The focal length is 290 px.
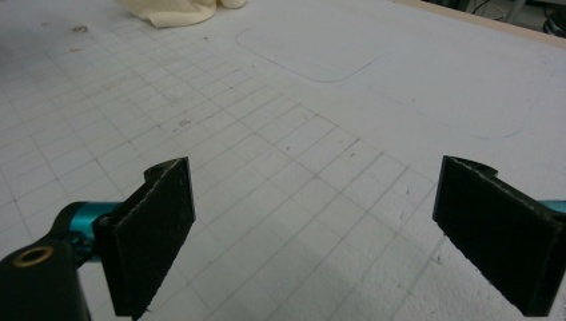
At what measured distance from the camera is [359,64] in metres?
0.276

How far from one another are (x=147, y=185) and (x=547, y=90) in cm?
31.9

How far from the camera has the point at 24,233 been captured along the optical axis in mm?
160

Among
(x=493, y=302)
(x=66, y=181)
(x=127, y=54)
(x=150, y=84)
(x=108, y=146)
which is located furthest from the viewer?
(x=127, y=54)

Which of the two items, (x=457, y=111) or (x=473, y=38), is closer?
(x=457, y=111)

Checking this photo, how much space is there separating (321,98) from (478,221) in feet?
0.579

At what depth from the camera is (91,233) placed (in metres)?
0.066

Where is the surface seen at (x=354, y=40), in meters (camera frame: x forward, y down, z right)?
(0.310, -0.128, 0.077)

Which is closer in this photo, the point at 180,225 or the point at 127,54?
the point at 180,225

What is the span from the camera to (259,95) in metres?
0.245

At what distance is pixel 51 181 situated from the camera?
185mm

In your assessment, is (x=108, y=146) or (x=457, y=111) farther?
(x=457, y=111)

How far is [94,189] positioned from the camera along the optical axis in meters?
0.180

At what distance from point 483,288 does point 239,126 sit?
17.4 cm

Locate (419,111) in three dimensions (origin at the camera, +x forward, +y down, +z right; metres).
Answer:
(0.228, -0.038, 0.108)

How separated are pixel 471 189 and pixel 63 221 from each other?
0.353 ft

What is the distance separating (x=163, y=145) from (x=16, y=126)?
0.403 feet

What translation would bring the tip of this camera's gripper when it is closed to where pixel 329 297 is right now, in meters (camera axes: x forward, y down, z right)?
(0.022, 0.057, 0.013)

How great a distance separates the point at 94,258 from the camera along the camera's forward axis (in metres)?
0.065

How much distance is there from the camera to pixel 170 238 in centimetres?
8.2

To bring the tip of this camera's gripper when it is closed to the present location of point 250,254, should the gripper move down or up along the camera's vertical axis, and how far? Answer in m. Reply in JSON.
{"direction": "down", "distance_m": 0.042}

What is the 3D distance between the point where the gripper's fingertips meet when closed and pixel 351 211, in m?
0.066

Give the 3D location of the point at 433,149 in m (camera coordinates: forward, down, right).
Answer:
(0.200, -0.008, 0.104)

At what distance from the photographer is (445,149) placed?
20.0 centimetres

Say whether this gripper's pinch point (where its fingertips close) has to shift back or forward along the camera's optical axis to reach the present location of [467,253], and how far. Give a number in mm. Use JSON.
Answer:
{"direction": "back", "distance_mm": 28}

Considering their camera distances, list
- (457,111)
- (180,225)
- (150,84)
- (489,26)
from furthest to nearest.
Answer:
(489,26) → (150,84) → (457,111) → (180,225)
